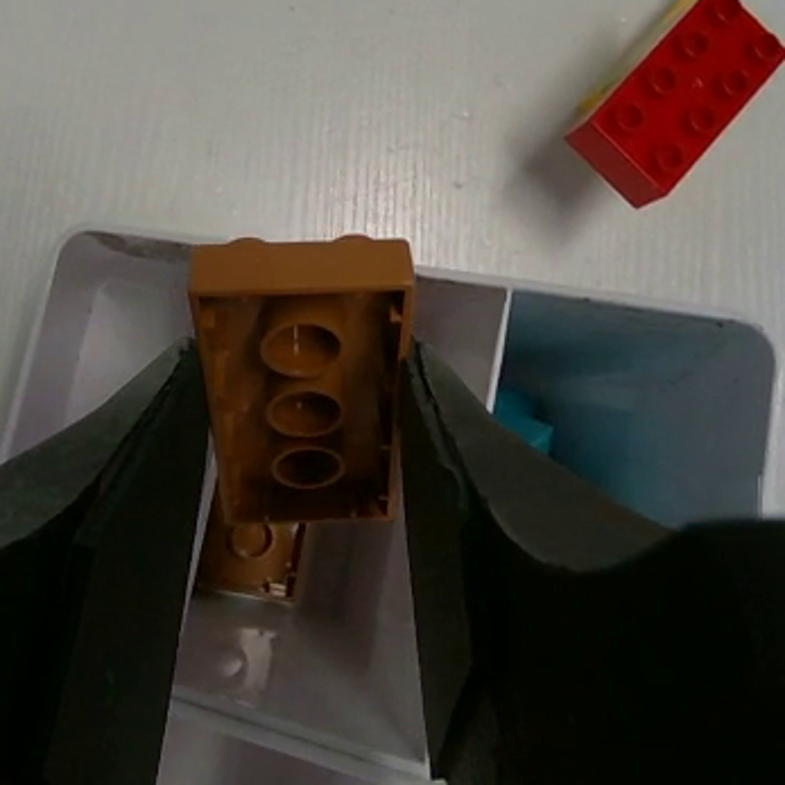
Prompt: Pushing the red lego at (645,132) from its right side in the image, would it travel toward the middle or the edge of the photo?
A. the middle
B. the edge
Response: A. the middle

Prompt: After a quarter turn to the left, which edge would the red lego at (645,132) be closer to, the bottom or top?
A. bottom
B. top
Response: B. top

